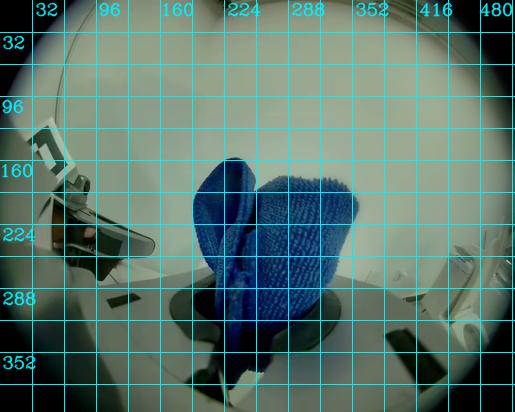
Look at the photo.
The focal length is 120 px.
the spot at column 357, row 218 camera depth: 50 centimeters
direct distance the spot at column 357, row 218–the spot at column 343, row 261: 26 centimeters
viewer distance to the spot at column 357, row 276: 56 centimeters
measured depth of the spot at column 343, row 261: 56 centimeters
